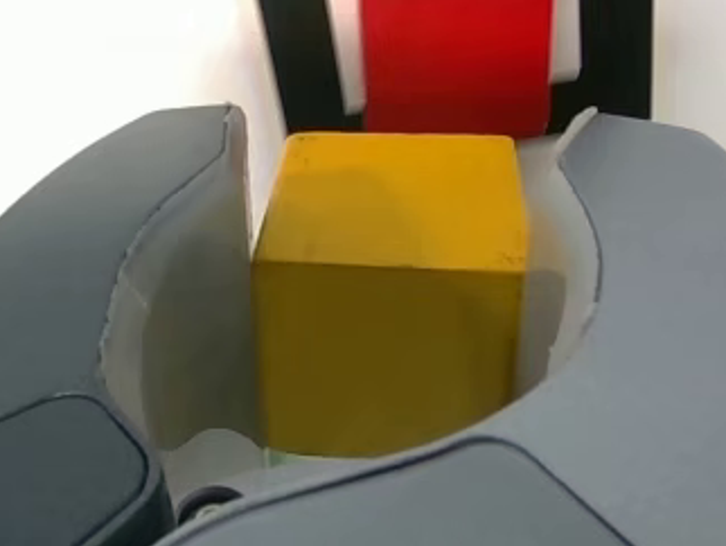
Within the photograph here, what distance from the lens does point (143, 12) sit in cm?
22.0

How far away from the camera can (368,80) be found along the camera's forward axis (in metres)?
0.189

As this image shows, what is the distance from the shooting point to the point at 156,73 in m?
0.230

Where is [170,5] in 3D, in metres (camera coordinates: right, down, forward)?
(-0.050, -0.069, 0.219)

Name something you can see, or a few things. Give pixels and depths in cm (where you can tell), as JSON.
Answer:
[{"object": "yellow cube", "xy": [388, 289]}, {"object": "red cube", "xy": [454, 19], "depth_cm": 18.2}]

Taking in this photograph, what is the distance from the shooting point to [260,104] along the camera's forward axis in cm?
23.7

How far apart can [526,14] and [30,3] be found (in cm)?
12.6

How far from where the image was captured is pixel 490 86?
0.191m

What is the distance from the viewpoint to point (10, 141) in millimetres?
240

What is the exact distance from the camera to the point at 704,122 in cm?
24.5

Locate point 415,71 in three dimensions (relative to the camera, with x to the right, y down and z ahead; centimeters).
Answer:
(1.1, -4.3, 18.8)

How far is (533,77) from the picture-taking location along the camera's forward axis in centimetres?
19.0
